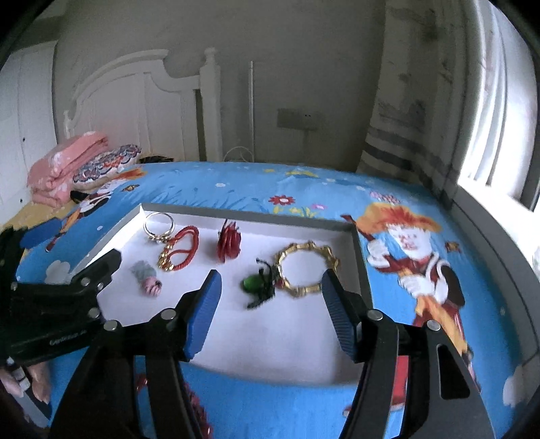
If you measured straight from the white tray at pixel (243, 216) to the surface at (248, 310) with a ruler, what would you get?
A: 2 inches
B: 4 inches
B
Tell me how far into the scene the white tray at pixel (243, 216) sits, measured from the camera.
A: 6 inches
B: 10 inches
B
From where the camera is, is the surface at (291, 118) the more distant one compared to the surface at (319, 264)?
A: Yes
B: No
A
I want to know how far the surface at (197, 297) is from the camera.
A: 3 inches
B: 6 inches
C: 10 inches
A
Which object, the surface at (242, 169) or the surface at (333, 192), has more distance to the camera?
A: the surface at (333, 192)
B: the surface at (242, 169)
B
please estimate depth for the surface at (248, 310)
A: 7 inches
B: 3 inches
A
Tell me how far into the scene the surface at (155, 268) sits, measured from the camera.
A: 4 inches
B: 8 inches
B
